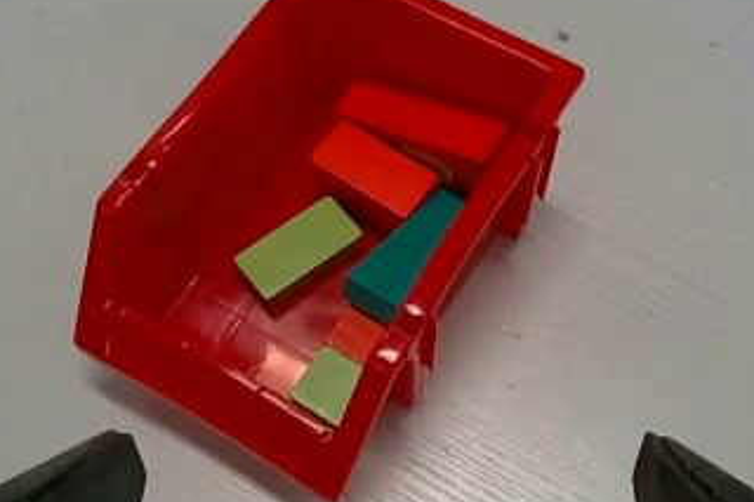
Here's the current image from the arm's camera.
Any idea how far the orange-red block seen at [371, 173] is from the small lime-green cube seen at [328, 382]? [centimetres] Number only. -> 9.3
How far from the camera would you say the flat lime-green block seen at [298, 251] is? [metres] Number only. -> 0.382
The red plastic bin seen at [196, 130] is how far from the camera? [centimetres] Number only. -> 33.6
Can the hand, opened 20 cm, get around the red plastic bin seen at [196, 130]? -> yes
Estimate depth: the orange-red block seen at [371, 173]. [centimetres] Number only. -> 38.2
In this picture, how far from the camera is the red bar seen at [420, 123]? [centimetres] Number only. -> 38.1
